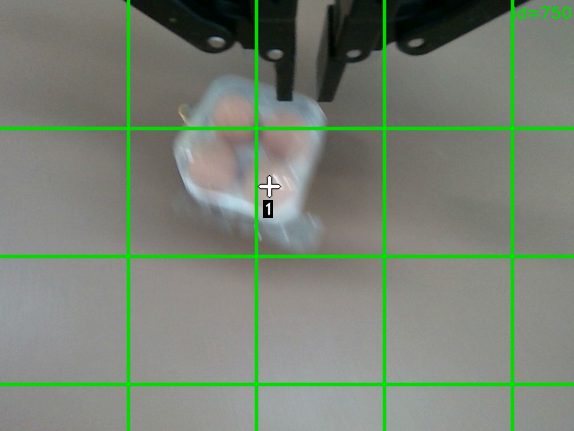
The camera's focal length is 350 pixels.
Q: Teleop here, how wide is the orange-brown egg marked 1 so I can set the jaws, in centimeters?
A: 3.9
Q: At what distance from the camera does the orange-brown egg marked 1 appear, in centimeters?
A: 27.3
